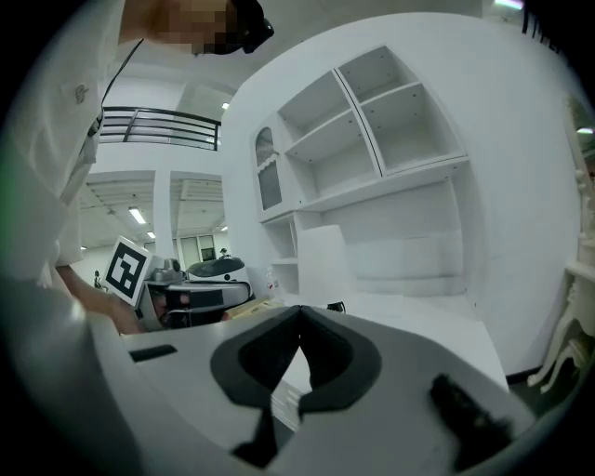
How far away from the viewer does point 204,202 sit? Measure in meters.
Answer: around 3.170 m
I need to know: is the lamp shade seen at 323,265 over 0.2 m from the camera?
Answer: yes
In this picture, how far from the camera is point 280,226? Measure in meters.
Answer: around 0.951 m
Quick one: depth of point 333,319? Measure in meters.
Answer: around 0.080 m
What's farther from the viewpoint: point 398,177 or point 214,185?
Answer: point 214,185
